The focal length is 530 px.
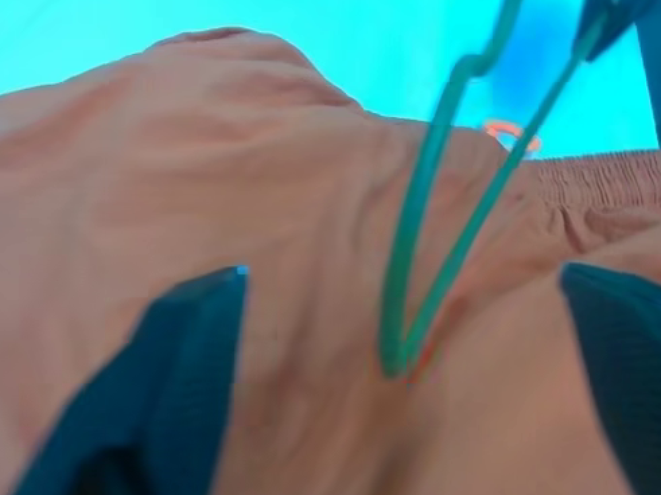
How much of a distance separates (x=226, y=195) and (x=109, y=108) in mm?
72

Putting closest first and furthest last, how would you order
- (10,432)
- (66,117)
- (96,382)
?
(96,382)
(10,432)
(66,117)

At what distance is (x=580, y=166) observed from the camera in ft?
0.84

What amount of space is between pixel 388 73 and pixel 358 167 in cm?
10.3

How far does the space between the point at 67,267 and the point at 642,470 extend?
0.19m

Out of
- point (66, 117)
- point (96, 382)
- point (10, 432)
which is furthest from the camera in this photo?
point (66, 117)

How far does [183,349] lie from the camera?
7.1 cm

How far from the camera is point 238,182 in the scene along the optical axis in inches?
8.94

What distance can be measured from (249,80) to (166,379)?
196mm

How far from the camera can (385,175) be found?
0.784 ft

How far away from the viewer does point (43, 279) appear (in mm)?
200

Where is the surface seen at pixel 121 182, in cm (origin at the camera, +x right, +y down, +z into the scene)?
(-8.5, -2.7, 22.2)

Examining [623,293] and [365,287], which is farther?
[365,287]

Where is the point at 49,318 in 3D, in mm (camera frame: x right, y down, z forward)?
(-99, 25, 193)

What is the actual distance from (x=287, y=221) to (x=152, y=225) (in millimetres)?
53

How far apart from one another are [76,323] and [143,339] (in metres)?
0.14

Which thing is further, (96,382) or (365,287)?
(365,287)

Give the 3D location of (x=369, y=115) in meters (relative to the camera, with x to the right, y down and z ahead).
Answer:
(0.019, -0.064, 0.253)

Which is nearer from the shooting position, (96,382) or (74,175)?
(96,382)

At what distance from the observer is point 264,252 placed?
211 mm

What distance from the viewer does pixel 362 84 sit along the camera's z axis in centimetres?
30.6

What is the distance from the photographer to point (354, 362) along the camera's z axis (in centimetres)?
19.2

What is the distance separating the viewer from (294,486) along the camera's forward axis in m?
0.17
